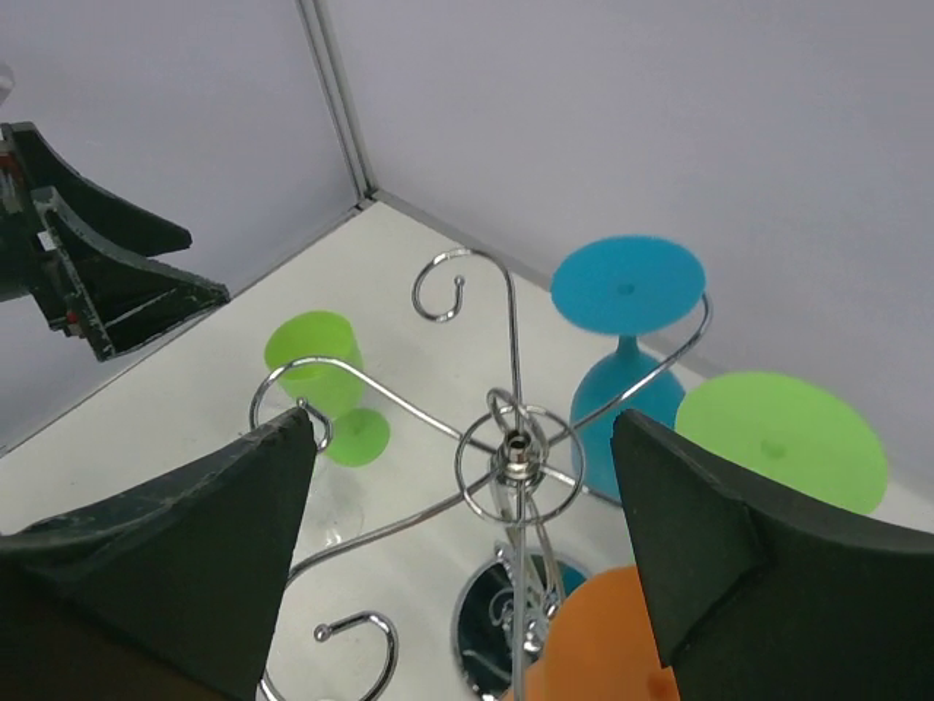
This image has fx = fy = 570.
from the fingertips, is the lime-green plastic cup at pixel (332,390) under 67 cm away
Write 1 for yes and 0 for no.
1
